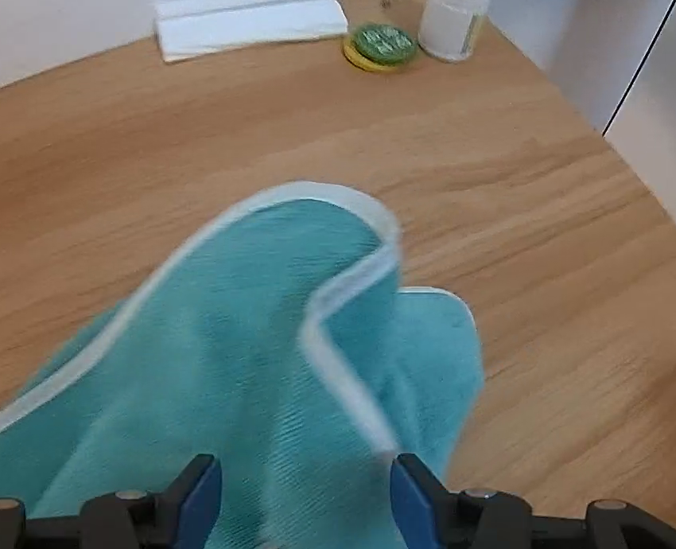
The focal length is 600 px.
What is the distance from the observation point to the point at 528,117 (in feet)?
1.31

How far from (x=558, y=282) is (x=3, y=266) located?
31.0cm

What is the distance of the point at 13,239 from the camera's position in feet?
0.98

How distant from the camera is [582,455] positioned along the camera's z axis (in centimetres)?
28.4

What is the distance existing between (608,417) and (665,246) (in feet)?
0.44

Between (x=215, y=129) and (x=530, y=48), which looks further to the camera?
(x=530, y=48)

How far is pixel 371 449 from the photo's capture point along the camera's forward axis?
149 millimetres

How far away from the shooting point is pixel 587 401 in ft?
0.98

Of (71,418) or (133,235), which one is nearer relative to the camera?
(71,418)

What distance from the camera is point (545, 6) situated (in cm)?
54.0

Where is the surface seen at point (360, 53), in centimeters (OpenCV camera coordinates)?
(1.7, -15.2, 39.7)

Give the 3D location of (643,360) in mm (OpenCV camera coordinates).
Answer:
(178, 47, 318)

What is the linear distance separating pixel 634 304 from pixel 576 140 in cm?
12.6

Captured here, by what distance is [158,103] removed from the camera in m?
0.36

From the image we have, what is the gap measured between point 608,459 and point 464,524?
0.736 ft

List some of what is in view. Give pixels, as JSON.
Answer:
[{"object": "teal towel", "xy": [226, 351]}]

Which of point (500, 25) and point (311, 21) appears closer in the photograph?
point (311, 21)

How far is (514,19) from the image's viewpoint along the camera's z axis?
1.771 feet
